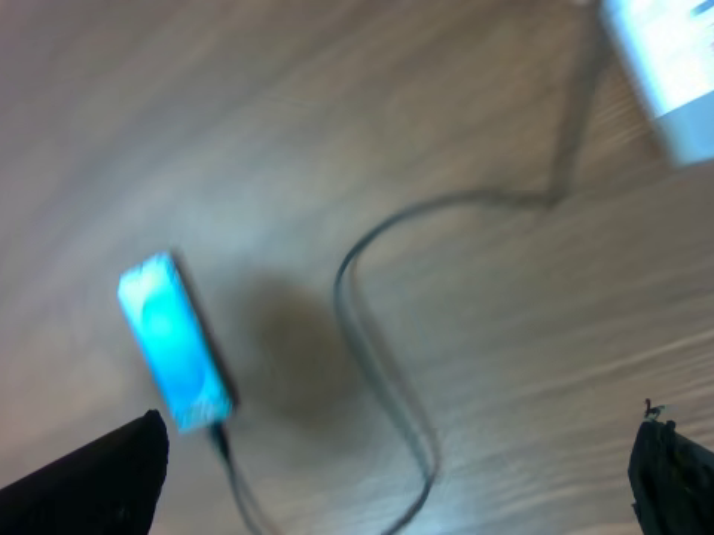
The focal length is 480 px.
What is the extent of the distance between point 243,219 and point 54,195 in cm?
21.7

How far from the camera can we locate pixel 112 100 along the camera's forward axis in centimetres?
43.0

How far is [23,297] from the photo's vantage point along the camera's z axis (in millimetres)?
520

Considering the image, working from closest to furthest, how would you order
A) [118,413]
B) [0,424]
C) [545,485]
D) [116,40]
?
[545,485] < [116,40] < [118,413] < [0,424]

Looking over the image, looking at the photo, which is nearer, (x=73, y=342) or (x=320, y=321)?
(x=320, y=321)

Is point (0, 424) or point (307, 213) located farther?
point (0, 424)

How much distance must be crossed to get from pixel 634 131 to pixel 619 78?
1.26 inches

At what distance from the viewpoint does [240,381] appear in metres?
0.414

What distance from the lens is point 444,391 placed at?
33.8 centimetres

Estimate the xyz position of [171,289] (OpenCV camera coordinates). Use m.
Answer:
(-0.154, 0.018, 0.420)

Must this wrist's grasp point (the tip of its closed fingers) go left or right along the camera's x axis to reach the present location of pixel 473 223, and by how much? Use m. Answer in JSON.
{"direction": "right", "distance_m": 0.069}

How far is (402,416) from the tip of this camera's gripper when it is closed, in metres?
0.272

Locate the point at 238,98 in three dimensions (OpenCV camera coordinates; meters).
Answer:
(-0.089, -0.128, 0.375)

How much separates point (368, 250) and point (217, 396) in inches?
7.34

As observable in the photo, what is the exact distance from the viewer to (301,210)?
36.5 centimetres

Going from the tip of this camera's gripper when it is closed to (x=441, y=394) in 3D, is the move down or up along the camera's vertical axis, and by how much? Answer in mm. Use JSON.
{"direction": "down", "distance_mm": 56}

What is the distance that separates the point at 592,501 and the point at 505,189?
21.4 cm

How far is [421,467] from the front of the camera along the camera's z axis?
35.4cm

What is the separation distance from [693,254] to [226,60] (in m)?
0.348

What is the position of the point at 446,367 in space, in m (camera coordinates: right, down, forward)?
(0.064, 0.070, 0.334)

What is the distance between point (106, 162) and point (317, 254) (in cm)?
22.2

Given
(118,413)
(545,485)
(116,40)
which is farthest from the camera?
(118,413)

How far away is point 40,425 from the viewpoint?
1.767ft

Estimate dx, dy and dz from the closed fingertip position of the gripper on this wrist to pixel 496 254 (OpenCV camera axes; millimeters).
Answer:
(83, -43, 213)

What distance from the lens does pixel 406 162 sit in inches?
12.80

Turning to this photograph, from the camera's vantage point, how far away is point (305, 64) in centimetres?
34.7

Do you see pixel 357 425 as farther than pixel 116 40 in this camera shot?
No
